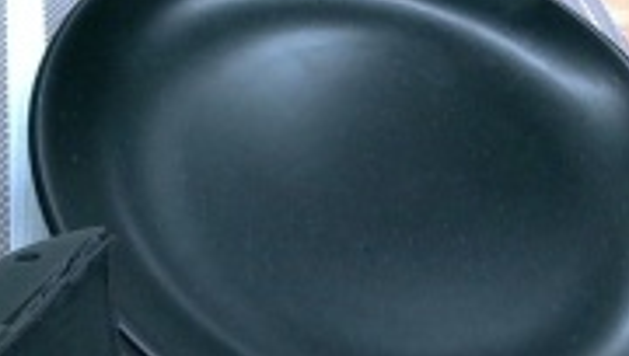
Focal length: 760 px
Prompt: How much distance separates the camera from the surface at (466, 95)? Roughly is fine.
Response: Approx. 0.28m

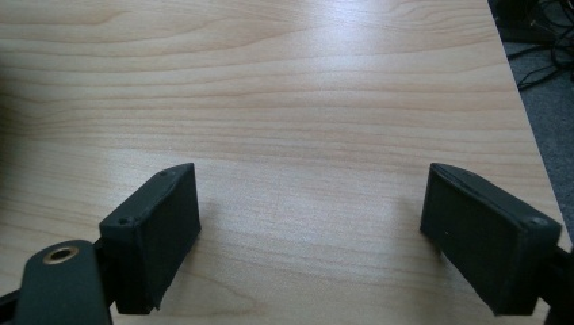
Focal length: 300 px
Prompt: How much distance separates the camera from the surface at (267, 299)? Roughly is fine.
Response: Approx. 0.09m

